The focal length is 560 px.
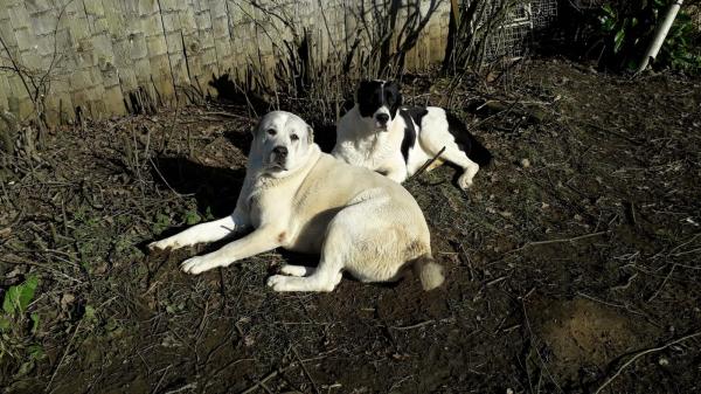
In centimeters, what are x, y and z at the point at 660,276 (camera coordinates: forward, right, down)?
(389, 216, 55)

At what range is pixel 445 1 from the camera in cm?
670

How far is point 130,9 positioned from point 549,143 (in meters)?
4.26

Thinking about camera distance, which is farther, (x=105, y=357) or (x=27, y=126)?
(x=27, y=126)

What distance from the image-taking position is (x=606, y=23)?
280 inches

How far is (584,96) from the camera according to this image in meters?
6.59

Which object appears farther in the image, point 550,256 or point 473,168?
point 473,168

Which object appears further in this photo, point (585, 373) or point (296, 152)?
point (296, 152)

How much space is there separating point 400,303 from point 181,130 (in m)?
3.03

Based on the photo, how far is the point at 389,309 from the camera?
11.7 feet

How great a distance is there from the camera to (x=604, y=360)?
322cm

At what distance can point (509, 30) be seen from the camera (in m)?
7.36

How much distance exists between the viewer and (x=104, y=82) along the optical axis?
5309 millimetres

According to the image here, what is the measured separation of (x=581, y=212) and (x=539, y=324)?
5.14 feet

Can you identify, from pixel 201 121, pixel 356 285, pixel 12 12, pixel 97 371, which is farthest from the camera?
pixel 201 121

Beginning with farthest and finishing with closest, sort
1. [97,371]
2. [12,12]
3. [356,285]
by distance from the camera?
[12,12] → [356,285] → [97,371]

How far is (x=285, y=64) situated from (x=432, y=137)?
1789 mm

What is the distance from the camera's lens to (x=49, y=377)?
2994 mm

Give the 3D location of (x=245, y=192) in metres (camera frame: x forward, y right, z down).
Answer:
(4.04, -0.76, -0.03)

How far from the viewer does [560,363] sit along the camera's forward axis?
126 inches

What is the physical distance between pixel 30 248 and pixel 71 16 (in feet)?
7.37

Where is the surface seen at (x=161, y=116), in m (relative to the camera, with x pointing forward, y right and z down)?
(5.62, -1.90, -0.81)

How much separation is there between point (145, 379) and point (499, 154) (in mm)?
3894
